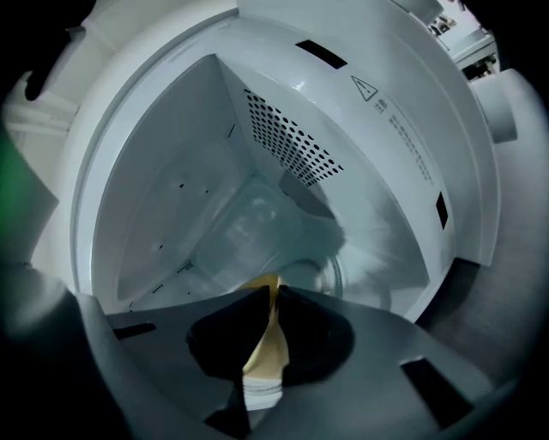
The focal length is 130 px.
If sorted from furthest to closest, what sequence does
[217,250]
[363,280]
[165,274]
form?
[217,250], [165,274], [363,280]

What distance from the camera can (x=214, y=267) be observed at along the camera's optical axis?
0.961 ft

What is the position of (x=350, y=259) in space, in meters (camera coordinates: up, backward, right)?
(-0.044, -0.131, 0.086)

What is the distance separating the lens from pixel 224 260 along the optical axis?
293 millimetres

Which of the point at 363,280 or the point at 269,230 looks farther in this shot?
the point at 269,230

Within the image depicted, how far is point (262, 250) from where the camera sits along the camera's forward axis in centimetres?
29.1

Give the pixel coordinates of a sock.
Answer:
(264, 348)

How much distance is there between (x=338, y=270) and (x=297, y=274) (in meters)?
0.079

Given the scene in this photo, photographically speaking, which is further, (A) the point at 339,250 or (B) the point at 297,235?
(B) the point at 297,235

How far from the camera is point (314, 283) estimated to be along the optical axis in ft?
0.515

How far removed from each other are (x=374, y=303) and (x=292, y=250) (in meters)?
0.180

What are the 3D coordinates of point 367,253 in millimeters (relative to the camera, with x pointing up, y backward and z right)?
(-32, -112, 94)

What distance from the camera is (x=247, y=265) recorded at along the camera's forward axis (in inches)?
11.69

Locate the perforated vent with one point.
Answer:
(287, 133)

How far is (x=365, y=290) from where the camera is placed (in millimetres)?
95

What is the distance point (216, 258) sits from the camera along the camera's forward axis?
28.9cm

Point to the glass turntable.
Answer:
(319,273)

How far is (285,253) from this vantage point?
0.268 m

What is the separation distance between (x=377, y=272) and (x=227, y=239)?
275 millimetres
